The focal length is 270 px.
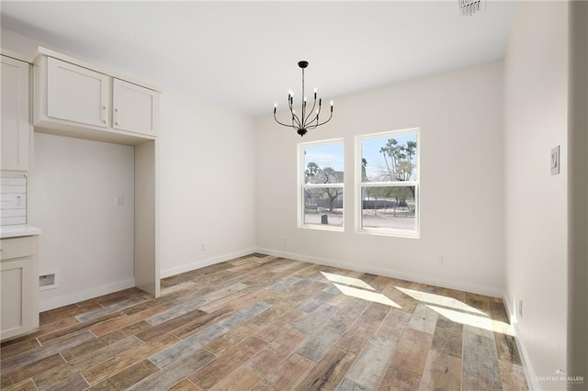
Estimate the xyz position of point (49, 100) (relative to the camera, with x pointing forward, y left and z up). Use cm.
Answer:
(241, 219, 85)

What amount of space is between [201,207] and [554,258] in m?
4.21

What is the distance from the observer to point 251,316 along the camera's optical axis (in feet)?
8.92

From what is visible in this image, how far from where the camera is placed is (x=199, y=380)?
5.87ft

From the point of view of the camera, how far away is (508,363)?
195cm

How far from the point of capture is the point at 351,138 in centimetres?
427

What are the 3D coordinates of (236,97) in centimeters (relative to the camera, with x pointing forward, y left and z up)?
(438, 94, 159)

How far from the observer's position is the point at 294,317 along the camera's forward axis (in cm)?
270

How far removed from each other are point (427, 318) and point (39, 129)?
14.2ft

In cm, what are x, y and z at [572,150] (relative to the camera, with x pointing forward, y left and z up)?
(107, -110, 18)

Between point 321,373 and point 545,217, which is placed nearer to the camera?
point 545,217

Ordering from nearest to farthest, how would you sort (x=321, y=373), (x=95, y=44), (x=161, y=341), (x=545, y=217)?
(x=545, y=217)
(x=321, y=373)
(x=161, y=341)
(x=95, y=44)

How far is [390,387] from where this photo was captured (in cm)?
172

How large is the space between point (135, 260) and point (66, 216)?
0.94m

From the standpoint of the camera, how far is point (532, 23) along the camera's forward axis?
1.72 meters

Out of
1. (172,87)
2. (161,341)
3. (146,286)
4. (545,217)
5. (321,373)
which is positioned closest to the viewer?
(545,217)

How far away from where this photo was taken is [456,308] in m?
2.87

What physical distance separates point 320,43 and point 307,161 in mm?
2403

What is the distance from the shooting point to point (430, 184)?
361 cm

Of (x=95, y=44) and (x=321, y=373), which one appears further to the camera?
(x=95, y=44)

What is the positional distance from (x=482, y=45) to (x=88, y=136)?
439cm

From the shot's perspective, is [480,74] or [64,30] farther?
[480,74]

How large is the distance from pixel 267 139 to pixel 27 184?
3.53 meters
